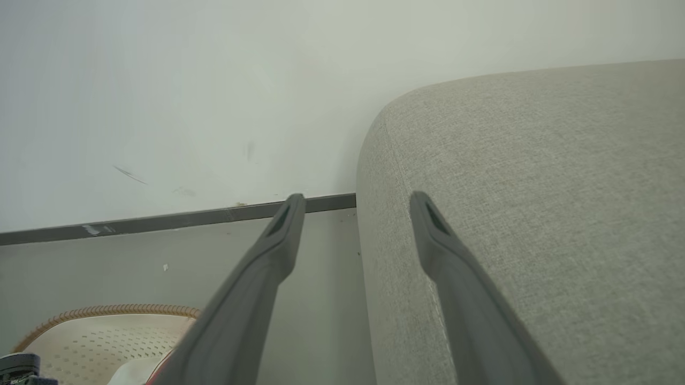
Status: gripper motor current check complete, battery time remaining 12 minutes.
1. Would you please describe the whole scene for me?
Two grey gripper fingers reach into view in front of a large piece covered in light grey-beige fabric on the right. Behind them are a pale wall and a grey floor with a dark strip between them. A cream-coloured basket with a few items in it is partly visible at the lower left.
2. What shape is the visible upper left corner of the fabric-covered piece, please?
It is rounded.
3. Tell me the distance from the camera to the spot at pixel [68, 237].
The camera is 643 millimetres from the spot at pixel [68, 237].
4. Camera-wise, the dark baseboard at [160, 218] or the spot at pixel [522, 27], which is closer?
The spot at pixel [522, 27] is closest.
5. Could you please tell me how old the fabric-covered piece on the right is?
I can't tell from the photo.
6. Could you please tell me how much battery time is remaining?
There are 12 minutes of battery time remaining.
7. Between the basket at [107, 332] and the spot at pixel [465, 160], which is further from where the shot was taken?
The basket at [107, 332], by depth.
